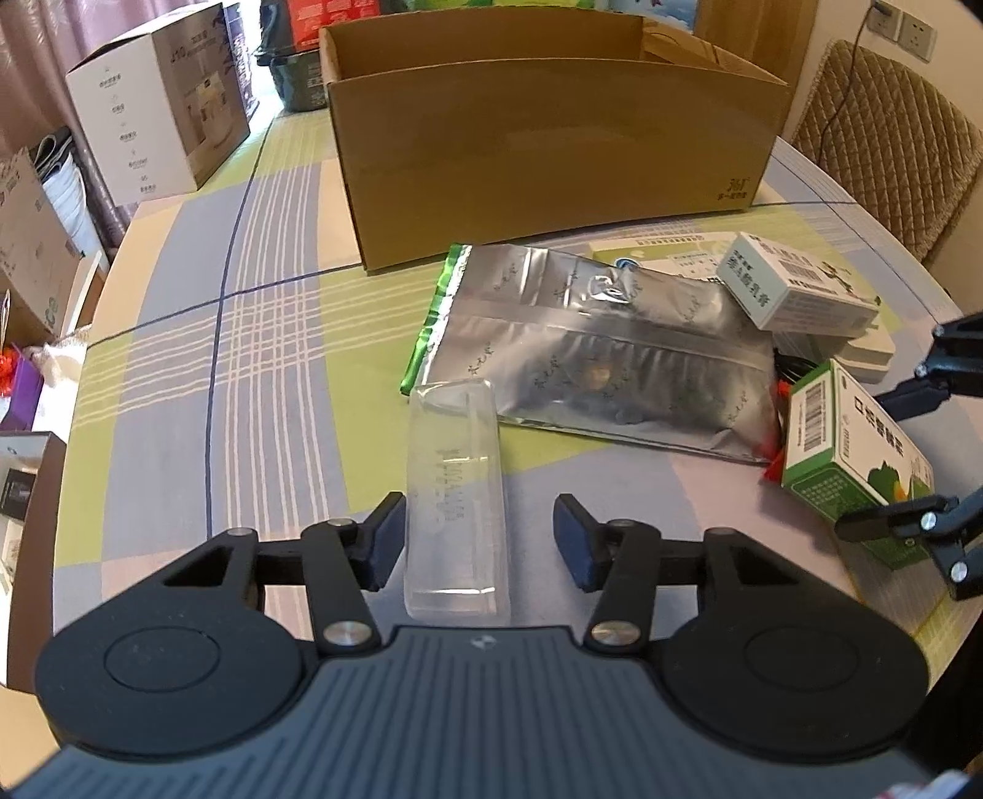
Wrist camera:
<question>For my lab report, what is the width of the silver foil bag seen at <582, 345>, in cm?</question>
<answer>Around 7.6 cm</answer>
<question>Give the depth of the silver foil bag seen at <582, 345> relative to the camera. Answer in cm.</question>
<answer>Around 19.0 cm</answer>
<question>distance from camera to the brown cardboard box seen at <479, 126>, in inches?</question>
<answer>Around 8.6 in</answer>
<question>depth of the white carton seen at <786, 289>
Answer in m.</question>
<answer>Around 0.158 m</answer>
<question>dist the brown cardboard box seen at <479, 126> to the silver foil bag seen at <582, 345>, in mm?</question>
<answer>Around 134 mm</answer>
